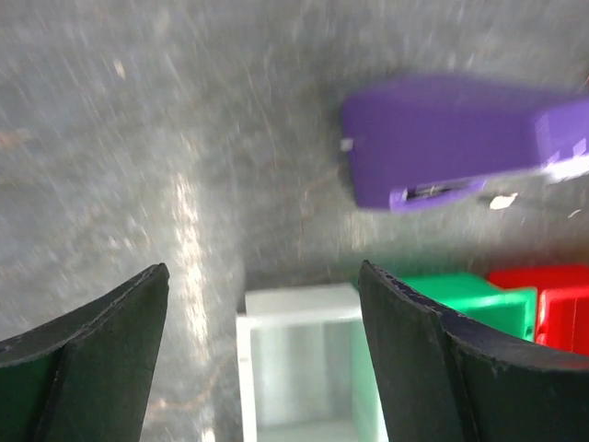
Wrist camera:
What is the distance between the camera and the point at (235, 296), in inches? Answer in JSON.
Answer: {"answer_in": 14.6}
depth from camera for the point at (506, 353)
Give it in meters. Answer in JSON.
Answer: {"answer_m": 0.072}
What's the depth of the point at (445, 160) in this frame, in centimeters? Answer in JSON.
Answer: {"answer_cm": 23.9}
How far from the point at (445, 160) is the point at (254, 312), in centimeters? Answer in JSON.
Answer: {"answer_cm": 17.6}
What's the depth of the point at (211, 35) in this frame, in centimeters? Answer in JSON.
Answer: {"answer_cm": 33.0}
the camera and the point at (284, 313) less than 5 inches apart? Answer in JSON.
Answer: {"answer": false}
